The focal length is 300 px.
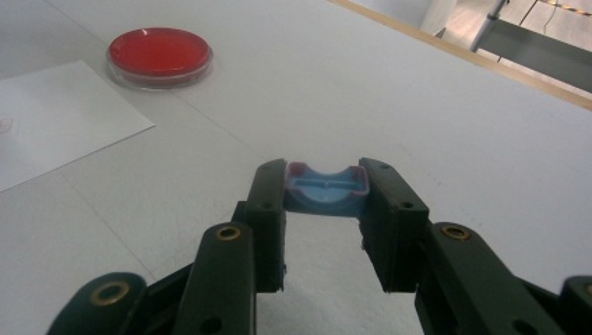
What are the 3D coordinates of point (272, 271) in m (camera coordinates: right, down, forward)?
(-0.005, 0.024, 0.071)

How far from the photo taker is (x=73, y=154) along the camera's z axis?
0.579ft

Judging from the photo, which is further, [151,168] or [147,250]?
[151,168]

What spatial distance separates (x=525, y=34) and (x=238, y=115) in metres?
1.593

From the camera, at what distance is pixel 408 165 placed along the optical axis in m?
0.214

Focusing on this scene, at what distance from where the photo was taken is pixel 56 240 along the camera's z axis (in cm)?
14.0

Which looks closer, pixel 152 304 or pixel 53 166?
pixel 152 304

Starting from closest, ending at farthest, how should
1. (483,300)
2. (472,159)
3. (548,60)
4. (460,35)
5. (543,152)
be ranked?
1. (483,300)
2. (472,159)
3. (543,152)
4. (548,60)
5. (460,35)

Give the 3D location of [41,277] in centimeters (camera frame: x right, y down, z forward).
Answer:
(-10.9, 4.7, 12.9)

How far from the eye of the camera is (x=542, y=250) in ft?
0.590

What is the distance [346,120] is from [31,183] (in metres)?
0.202

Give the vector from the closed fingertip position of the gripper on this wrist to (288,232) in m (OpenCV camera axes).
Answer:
(-0.013, 0.028, 0.050)

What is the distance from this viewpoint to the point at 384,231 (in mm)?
74

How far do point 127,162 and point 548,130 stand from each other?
0.344 metres

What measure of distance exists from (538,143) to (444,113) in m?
0.081

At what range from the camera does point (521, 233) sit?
18.6 cm

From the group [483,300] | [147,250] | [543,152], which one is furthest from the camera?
[543,152]

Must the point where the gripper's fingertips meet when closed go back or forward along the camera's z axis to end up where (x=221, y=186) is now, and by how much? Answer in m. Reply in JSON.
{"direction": "forward", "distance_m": 0.064}

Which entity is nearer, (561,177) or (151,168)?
(151,168)

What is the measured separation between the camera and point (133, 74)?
22.0 cm

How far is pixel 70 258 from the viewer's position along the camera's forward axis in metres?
0.136

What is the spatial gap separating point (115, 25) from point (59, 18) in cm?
4.8

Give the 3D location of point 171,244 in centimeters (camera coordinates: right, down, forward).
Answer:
(-6.1, 3.8, 14.8)

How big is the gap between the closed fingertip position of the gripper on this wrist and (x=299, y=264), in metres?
0.058

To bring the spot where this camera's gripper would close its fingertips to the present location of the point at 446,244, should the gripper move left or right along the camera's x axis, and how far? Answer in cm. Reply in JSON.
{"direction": "right", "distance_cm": 2.3}

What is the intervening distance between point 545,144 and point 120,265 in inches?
12.77

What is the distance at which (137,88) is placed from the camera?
0.227 m
